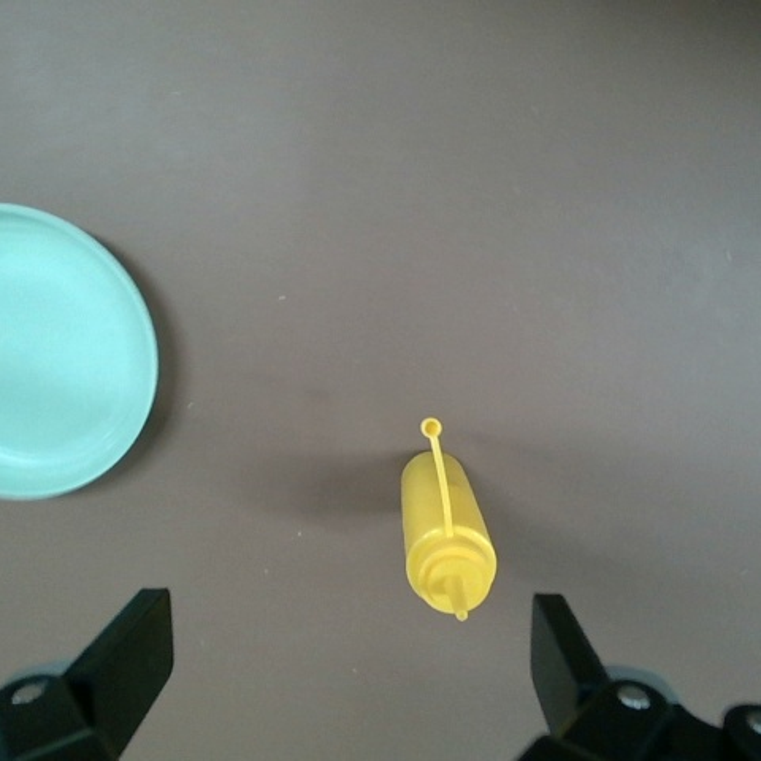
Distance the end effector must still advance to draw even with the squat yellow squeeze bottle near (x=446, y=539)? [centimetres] 14.9 cm from the fingertips.
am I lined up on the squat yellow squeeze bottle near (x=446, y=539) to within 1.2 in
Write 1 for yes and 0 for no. 0
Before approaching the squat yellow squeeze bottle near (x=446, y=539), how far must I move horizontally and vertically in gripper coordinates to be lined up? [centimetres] The gripper should go 3.7 cm to the right and 3.9 cm down.
